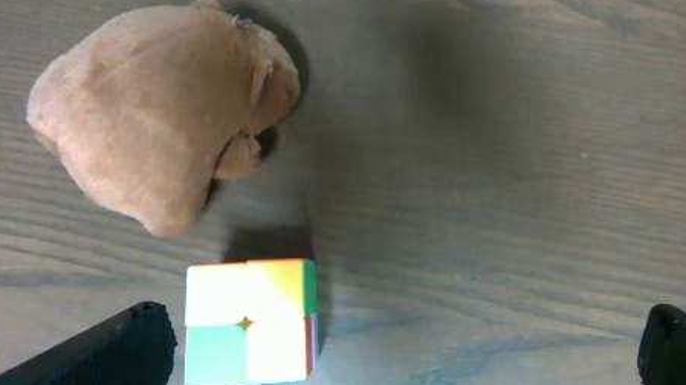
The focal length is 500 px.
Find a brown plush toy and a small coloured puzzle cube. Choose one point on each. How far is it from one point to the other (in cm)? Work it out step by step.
Brown plush toy: pixel (156, 100), depth ≈ 19.2 cm
Small coloured puzzle cube: pixel (251, 300), depth ≈ 20.6 cm
Gap in the image plane ≈ 8.8 cm
Depth gap = 20.6 - 19.2 = 1.4 cm
Total distance = √(gap in the image plane² + depth gap²) = √(8.8² + 1.4²) = 8.9 cm
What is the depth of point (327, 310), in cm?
25.6
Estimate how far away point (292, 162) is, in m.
0.272
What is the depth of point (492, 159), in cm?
28.0
